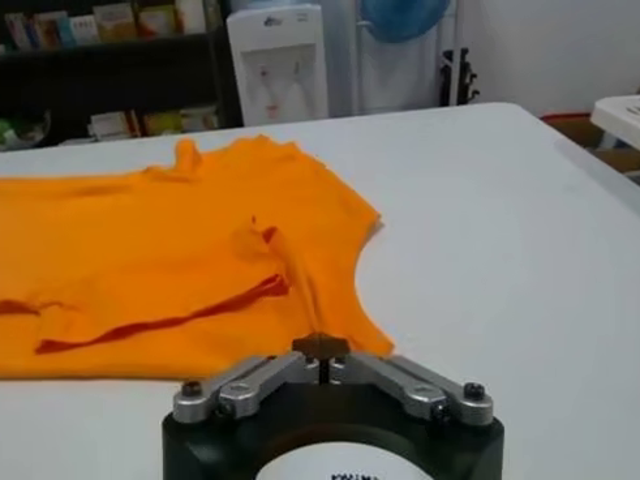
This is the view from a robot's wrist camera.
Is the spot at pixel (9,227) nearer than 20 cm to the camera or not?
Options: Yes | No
No
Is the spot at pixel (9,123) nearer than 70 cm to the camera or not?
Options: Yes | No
No
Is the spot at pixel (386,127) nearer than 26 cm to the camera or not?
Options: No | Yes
No
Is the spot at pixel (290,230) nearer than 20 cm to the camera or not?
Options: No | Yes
No
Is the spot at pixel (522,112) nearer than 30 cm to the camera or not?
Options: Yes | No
No
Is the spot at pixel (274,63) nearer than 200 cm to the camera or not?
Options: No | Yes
Yes
